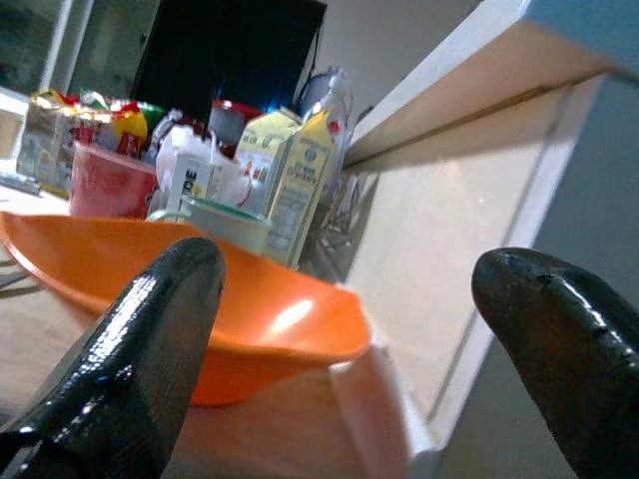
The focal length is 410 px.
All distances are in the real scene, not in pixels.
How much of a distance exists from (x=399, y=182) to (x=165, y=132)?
1.273ft

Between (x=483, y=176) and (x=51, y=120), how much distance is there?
596 millimetres

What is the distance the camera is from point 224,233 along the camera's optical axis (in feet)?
1.08

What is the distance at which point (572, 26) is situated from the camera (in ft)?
0.48

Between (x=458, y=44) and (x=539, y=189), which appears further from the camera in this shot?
(x=458, y=44)

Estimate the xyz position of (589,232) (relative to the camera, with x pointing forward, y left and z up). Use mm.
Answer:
(152, -104, 1)

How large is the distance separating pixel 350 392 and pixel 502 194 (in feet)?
0.49

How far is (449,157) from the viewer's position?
10.93 inches

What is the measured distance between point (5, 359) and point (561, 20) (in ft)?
0.89

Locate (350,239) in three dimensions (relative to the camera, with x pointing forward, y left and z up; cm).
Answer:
(52.4, -4.3, -0.7)

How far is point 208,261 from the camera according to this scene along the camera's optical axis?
0.295 feet

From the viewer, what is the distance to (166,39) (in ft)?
2.41

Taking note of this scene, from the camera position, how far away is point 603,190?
15.1 centimetres

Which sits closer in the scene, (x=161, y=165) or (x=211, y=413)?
(x=211, y=413)

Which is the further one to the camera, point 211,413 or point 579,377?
point 211,413

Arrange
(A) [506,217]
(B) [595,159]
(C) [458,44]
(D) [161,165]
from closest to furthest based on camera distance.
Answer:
(B) [595,159] → (A) [506,217] → (C) [458,44] → (D) [161,165]

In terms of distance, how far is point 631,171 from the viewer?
0.15m

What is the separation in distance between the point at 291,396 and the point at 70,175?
499 mm

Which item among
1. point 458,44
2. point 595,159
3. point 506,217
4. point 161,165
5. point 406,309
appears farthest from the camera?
point 161,165

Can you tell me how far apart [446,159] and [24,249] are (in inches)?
9.88

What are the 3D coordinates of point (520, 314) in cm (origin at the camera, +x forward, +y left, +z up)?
(8.6, -4.4, -1.7)

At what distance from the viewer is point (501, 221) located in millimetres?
185

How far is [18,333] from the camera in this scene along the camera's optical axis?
20.5cm
